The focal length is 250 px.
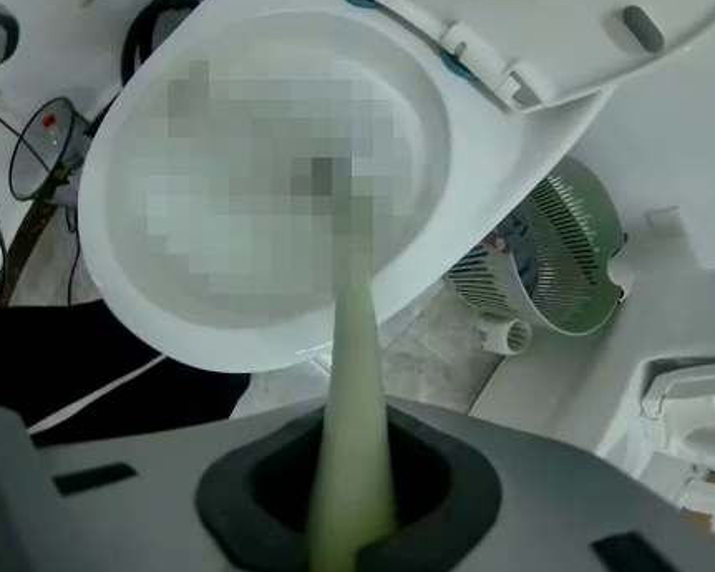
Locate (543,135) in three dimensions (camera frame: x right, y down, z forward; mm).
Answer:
(181, -146, 187)

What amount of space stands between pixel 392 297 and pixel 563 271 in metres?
0.799

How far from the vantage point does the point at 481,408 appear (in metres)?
0.630

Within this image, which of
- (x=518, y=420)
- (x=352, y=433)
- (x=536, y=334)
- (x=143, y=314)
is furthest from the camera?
(x=536, y=334)

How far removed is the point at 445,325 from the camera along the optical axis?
2.119ft

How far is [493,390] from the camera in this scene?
633mm

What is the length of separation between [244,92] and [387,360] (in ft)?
1.998

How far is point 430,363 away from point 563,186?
53.9cm

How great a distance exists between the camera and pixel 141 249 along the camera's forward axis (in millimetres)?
209

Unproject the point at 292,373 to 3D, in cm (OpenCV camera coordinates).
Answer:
(-15.9, 21.7, 59.2)

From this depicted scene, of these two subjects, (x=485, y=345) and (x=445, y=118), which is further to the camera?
(x=485, y=345)

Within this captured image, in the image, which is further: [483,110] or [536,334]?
[536,334]

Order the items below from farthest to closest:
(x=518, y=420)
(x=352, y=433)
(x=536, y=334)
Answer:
(x=536, y=334) > (x=518, y=420) > (x=352, y=433)

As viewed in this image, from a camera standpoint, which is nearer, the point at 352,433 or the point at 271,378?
the point at 352,433

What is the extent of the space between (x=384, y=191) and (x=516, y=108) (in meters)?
0.174

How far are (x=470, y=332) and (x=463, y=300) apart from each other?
11.5 centimetres

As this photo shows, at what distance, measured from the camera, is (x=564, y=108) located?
0.531 ft

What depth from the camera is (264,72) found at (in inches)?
10.12

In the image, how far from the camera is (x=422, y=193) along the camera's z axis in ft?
0.884

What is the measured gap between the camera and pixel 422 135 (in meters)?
0.264

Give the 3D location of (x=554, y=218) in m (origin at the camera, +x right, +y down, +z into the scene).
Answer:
(0.624, -0.211, 0.656)

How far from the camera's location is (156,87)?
0.178 meters

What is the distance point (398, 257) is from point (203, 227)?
9.12 inches
